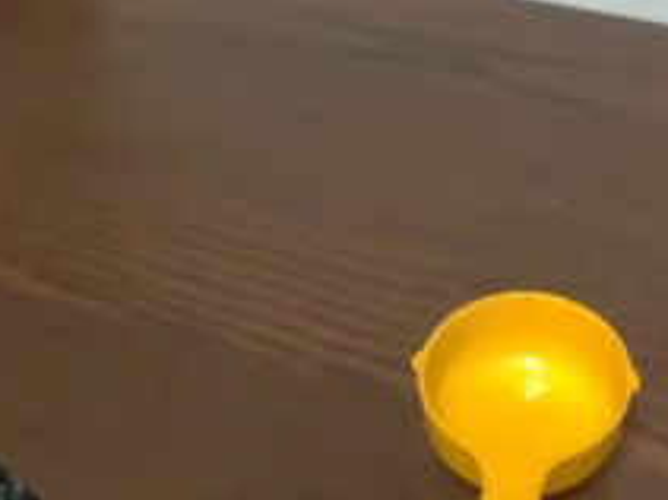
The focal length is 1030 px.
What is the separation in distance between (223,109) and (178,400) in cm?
19.9

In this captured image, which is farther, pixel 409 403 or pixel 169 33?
pixel 169 33

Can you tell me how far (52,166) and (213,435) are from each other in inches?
7.23

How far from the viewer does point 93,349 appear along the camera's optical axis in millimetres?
372

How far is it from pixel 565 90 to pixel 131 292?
0.244 metres

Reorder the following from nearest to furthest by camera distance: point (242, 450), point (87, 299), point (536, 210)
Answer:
point (242, 450) < point (87, 299) < point (536, 210)

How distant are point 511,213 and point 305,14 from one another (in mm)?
231

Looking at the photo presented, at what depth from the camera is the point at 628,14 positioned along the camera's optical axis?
1.948 ft

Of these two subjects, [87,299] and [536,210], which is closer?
[87,299]

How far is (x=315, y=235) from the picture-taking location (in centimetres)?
42.0

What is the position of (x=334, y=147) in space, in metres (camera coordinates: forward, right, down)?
(0.479, 0.002, -0.048)

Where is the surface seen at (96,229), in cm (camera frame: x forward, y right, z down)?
(43.1, -9.1, -0.9)

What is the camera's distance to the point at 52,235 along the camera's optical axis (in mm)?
428

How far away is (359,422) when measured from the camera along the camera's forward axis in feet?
1.106

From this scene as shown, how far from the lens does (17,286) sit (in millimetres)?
403

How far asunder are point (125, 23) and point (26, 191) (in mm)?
172

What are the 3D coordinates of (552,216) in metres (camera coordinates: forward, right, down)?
(0.425, 0.092, -0.014)

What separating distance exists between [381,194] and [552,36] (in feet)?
0.628

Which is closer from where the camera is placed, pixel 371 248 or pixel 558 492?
pixel 558 492

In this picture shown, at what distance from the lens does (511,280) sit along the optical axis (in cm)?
39.0

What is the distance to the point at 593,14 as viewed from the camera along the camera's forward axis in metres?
0.597

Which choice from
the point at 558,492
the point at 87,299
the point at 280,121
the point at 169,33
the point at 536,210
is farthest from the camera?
the point at 169,33

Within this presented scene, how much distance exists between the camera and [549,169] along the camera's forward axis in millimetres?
456
